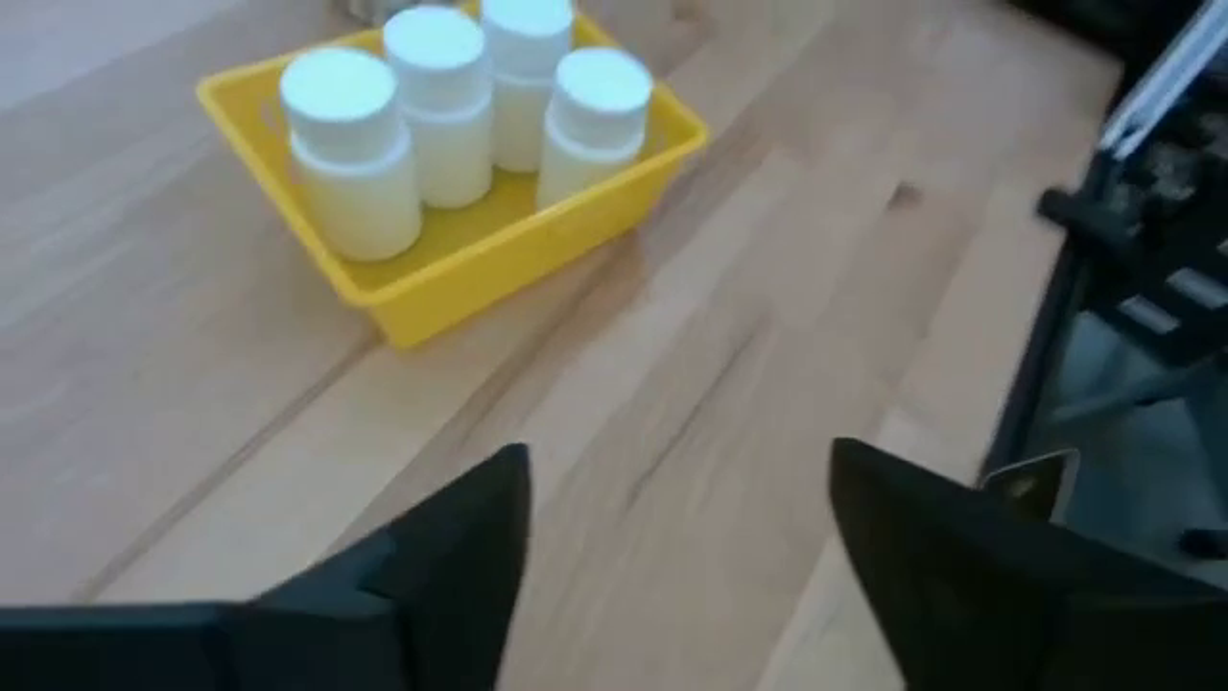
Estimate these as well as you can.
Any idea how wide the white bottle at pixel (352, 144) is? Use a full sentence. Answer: A grasp on the white bottle at pixel (352, 144) requires a jaw opening of about 3.9 centimeters.
